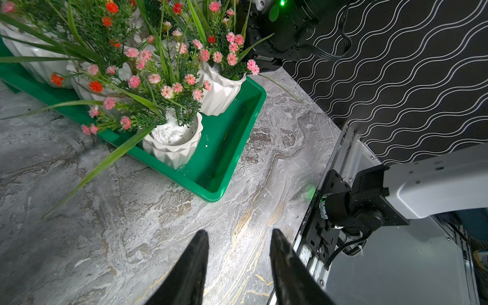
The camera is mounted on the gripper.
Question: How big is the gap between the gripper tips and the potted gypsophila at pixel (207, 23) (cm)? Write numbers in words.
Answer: Twenty-three centimetres

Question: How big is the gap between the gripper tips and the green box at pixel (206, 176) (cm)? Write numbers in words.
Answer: Twenty-two centimetres

